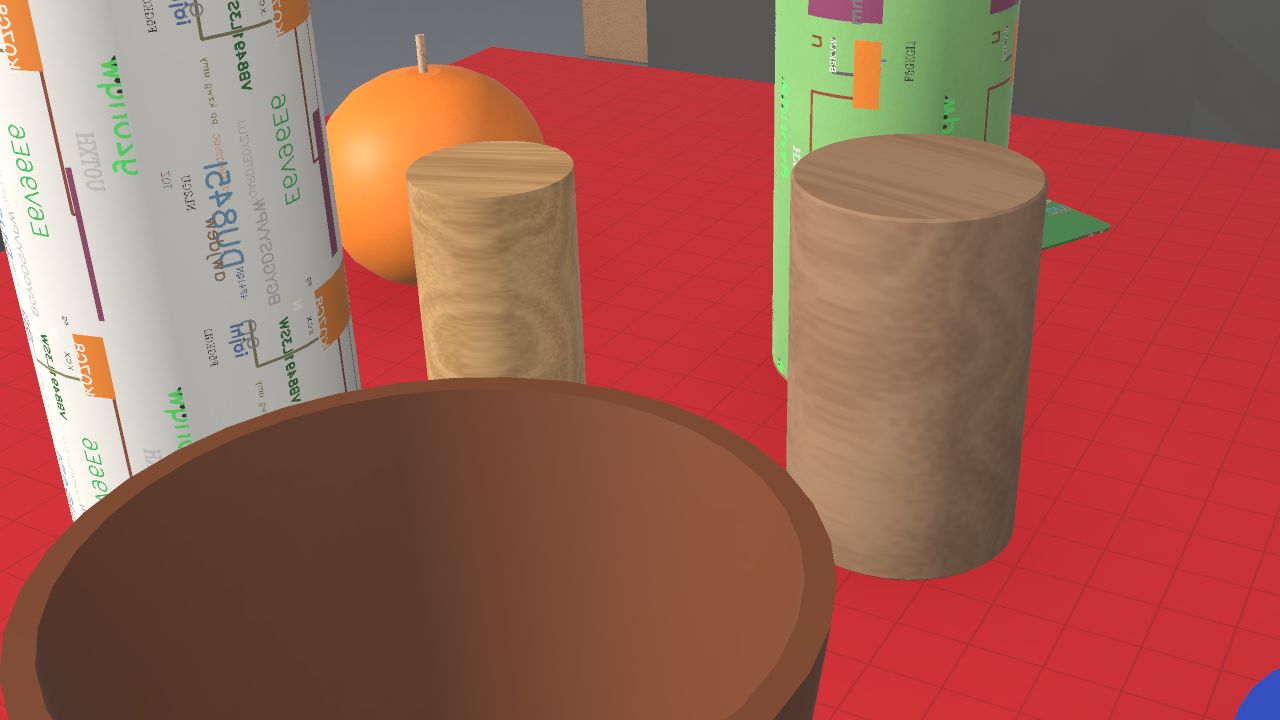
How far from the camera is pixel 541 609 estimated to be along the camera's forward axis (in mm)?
182

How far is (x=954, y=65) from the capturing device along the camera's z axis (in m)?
0.305

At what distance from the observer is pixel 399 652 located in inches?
7.20

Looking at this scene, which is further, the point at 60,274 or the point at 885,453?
the point at 885,453

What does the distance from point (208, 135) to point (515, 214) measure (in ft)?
0.172

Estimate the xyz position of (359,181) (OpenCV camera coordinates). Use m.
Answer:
(-0.074, -0.047, 0.388)

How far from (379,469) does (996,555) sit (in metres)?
0.159

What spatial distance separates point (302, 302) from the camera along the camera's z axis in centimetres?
23.7

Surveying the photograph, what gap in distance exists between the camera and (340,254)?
0.249m

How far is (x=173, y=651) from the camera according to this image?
6.31 inches

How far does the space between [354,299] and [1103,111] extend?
1.357ft

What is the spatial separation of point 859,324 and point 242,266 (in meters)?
0.109

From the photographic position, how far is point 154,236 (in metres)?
0.218

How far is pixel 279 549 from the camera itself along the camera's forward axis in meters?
0.171

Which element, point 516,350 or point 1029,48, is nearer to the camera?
point 516,350

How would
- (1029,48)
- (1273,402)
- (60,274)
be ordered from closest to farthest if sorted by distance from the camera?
1. (60,274)
2. (1273,402)
3. (1029,48)

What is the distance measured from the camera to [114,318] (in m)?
0.224

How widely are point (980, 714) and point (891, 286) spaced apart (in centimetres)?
7.6

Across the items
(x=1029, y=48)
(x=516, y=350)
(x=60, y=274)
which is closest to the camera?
(x=60, y=274)

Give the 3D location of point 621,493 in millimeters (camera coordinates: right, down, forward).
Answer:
(-2, 16, 172)

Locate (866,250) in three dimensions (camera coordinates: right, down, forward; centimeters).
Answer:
(4.0, -1.9, 25.9)

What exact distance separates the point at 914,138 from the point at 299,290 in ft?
0.417
